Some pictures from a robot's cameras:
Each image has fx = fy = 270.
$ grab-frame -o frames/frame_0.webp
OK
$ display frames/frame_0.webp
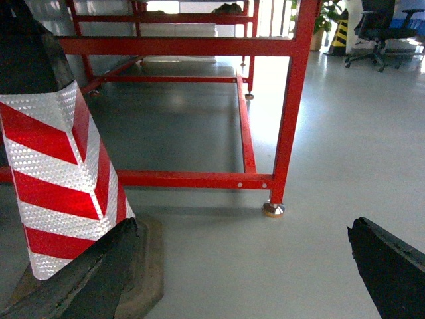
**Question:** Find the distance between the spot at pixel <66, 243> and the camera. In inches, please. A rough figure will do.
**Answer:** I'd say 23 in.

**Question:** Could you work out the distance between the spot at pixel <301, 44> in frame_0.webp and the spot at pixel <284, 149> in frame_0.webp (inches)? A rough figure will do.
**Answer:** roughly 12 in

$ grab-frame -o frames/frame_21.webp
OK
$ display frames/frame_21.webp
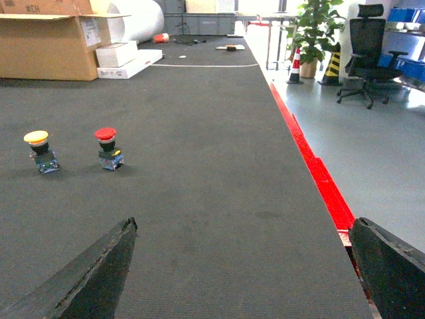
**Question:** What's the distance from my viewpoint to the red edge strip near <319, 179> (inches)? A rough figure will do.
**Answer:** It's roughly 21 in from the lens.

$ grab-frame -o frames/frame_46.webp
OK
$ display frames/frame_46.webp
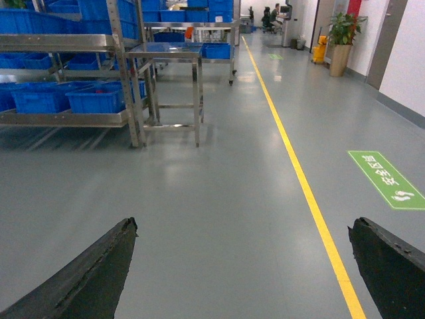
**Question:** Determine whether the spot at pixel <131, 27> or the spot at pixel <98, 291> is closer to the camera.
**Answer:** The spot at pixel <98, 291>, I think.

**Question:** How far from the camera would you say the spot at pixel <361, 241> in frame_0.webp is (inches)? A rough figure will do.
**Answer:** About 4 in from the camera.

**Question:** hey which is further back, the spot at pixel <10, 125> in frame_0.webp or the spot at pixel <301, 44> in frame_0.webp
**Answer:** The spot at pixel <301, 44> in frame_0.webp is the farther one.

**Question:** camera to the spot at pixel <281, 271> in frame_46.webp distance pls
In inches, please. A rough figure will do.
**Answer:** The camera is 49 in from the spot at pixel <281, 271> in frame_46.webp.

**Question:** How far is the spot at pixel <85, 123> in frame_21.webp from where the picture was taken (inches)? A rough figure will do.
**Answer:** Its depth is about 29 in.

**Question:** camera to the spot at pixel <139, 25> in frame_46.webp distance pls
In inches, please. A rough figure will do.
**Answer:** I'd say 94 in.

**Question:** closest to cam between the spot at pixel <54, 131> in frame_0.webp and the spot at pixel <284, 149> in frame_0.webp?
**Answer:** the spot at pixel <54, 131> in frame_0.webp

